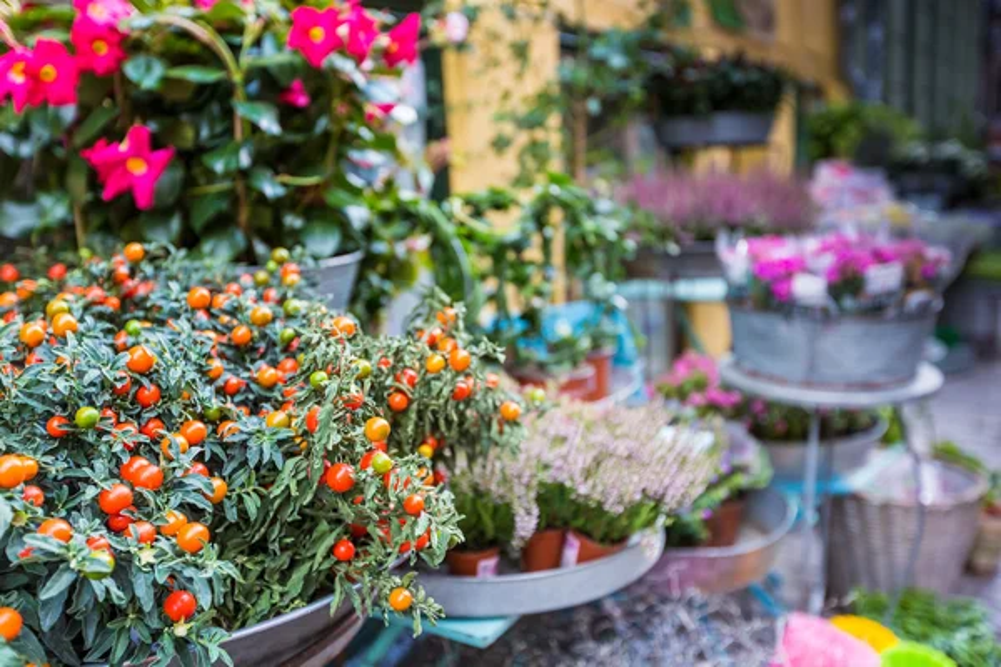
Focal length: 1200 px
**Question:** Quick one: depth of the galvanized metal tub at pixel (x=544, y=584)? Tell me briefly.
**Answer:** Roughly 6.2 ft.

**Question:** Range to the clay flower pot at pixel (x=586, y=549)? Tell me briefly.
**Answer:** Maybe 6.3 ft.

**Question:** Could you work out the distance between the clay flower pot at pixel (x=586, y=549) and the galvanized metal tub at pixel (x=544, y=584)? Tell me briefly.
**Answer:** They're about 0.3 ft apart.

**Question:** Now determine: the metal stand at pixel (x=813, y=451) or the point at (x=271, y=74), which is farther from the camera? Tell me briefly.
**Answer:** It's the metal stand at pixel (x=813, y=451).

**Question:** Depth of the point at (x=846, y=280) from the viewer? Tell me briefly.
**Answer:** I'd say 8.5 ft.

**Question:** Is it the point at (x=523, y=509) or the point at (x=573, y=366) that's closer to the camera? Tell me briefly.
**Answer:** The point at (x=523, y=509) is in front.

